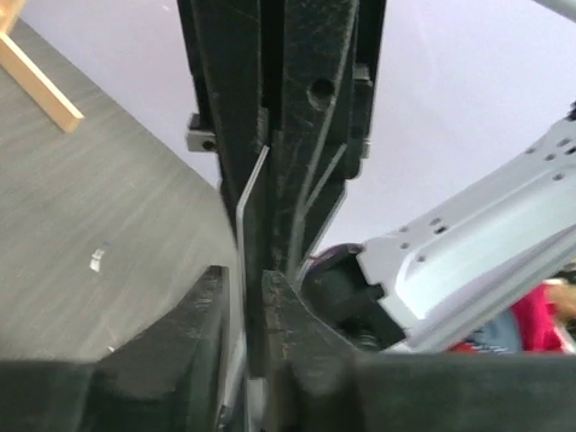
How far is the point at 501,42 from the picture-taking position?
63.9 cm

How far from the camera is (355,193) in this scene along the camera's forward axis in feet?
2.394

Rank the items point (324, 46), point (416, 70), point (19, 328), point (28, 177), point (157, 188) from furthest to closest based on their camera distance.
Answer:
point (416, 70) > point (157, 188) > point (28, 177) > point (19, 328) > point (324, 46)

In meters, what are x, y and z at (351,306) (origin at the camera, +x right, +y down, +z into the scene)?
(0.048, 0.070, 0.406)

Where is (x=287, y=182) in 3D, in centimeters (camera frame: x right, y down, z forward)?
(-0.1, -1.1, 16.8)

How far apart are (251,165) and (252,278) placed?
3.7cm

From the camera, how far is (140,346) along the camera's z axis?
0.087 meters

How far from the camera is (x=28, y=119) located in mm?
504

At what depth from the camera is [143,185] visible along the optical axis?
0.575 meters

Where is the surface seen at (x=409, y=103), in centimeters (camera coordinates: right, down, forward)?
(15.3, -14.3, 67.6)

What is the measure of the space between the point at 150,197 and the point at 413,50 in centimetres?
36.3

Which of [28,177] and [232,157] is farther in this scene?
[28,177]

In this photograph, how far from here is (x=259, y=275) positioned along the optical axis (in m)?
0.172

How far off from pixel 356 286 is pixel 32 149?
32.3 centimetres

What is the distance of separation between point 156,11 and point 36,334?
455 millimetres

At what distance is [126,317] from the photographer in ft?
1.365

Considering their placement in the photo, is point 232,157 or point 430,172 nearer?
point 232,157

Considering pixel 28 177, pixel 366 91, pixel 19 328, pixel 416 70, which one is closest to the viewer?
pixel 366 91

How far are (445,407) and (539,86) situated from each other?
2.327 feet

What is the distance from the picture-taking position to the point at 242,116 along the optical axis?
16.8cm

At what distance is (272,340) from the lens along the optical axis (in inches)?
3.65

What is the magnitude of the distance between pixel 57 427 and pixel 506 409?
0.092 feet
